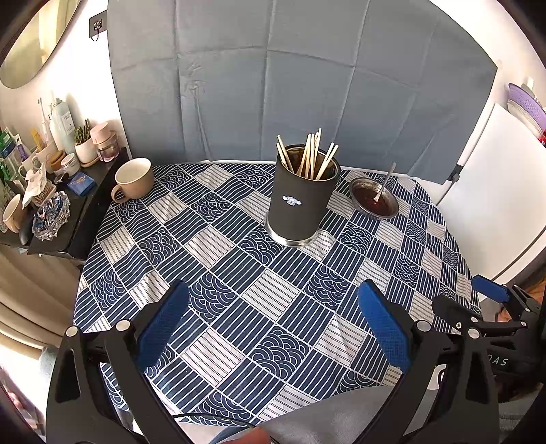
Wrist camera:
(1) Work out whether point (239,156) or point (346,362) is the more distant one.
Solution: Comparing how far point (239,156) and point (346,362) are from the camera, the farther is point (239,156).
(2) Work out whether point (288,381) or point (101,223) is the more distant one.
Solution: Comparing how far point (288,381) and point (101,223) are from the camera, the farther is point (101,223).
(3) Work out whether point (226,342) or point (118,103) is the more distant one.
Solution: Comparing how far point (226,342) and point (118,103) are from the camera, the farther is point (118,103).
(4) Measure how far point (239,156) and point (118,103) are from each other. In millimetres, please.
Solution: The straight-line distance between point (239,156) and point (118,103) is 382 millimeters.
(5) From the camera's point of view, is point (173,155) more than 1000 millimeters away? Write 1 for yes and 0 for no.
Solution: 0
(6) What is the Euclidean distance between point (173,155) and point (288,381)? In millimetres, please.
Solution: A string stretched from point (173,155) to point (288,381) would measure 591 millimeters.
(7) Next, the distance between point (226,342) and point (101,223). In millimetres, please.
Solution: The vector from point (226,342) to point (101,223) has a length of 395 millimeters.
